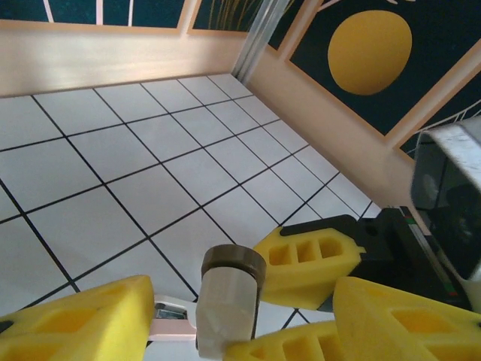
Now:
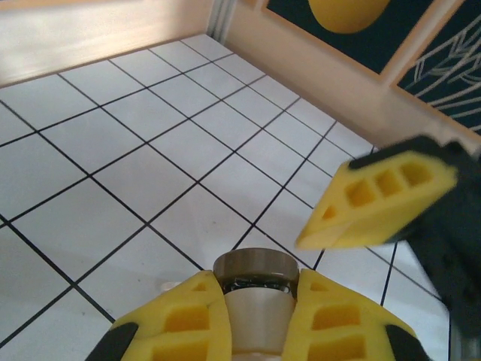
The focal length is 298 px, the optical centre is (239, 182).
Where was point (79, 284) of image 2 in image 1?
[76, 282]
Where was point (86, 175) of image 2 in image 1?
[101, 183]
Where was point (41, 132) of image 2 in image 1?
[69, 138]
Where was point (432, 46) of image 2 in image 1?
[435, 119]
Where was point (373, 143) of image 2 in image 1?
[371, 198]
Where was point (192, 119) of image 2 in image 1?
[206, 148]
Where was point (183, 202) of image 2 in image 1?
[184, 223]
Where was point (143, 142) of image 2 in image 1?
[157, 162]
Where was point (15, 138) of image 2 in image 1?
[46, 139]
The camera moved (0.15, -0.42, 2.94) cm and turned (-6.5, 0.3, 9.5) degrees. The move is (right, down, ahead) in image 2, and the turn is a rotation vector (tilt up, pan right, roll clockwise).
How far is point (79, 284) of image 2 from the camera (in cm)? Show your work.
Match in image 1: (76, 282)
Lens distortion: small
With the camera's turn undone = (76, 282) rotated by (6.5, -0.3, -9.5) degrees = (95, 270)
Parallax in x = 95 - 79 = 16 px
Pixels from centre = 95 - 239 = -144 px
Depth = (focal length * move right - pixels from centre * move ahead) / parallax = (298 * 0.15 - (-144) * 2.94) / 16 = (44.7 - (-423.36)) / 16 = 468.06 / 16 = 29.3 cm
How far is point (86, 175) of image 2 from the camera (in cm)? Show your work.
Match in image 1: (101, 183)
Lens distortion: small
With the camera's turn undone = (101, 183) rotated by (6.5, -0.3, -9.5) degrees = (98, 172)
Parallax in x = 98 - 86 = 12 px
Pixels from centre = 98 - 239 = -141 px
Depth = (focal length * move right - pixels from centre * move ahead) / parallax = (298 * 0.15 - (-141) * 2.94) / 12 = (44.7 - (-414.54)) / 12 = 459.24 / 12 = 38.3 cm
